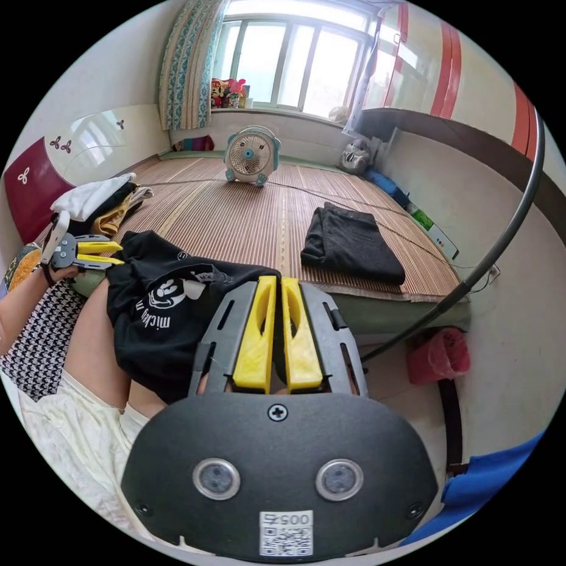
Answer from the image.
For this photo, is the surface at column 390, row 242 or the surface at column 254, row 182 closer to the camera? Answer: the surface at column 390, row 242
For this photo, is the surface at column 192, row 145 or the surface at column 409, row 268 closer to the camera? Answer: the surface at column 409, row 268
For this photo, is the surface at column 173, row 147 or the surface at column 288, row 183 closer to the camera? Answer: the surface at column 288, row 183
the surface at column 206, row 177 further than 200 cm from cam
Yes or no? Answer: no
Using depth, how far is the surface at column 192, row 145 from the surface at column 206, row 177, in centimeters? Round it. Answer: 126 cm
